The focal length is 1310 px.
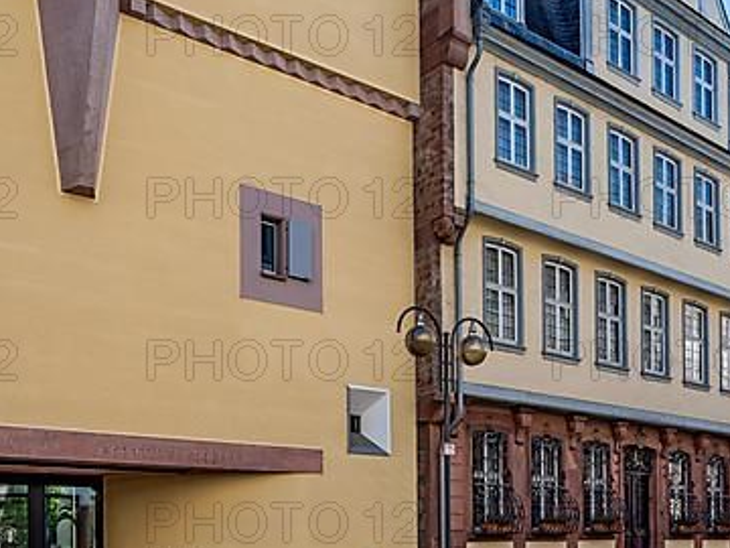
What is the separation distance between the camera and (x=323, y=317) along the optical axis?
21.0 metres

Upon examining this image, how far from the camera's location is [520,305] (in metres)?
25.0

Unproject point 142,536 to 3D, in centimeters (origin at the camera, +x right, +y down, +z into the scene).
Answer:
(-326, 386, 1923)

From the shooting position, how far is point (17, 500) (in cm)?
1832

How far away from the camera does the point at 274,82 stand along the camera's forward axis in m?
20.7

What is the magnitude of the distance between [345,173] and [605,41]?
29.4 ft

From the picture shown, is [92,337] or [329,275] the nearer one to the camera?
[92,337]

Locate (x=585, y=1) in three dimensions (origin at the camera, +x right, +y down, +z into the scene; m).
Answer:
(4.63, -5.74, 27.49)

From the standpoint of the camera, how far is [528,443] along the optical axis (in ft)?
83.0

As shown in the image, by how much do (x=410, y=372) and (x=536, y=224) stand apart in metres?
4.40

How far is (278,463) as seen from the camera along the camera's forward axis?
19870mm

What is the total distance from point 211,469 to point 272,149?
16.7 feet

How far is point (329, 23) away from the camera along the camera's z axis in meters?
21.8

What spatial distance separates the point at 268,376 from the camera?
19.9m

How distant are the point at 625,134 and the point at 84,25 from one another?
1491 cm

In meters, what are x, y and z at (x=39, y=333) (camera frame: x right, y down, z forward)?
(-4.18, 0.77, 16.76)

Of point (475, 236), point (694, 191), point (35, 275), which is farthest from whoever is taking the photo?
point (694, 191)

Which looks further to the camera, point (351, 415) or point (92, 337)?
point (351, 415)

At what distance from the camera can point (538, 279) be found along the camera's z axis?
2565 centimetres

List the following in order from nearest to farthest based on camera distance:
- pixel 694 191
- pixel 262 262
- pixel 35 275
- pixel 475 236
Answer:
1. pixel 35 275
2. pixel 262 262
3. pixel 475 236
4. pixel 694 191

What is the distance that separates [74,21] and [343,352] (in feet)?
23.5

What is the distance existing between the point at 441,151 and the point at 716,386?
1270 cm

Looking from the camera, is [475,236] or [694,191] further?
[694,191]
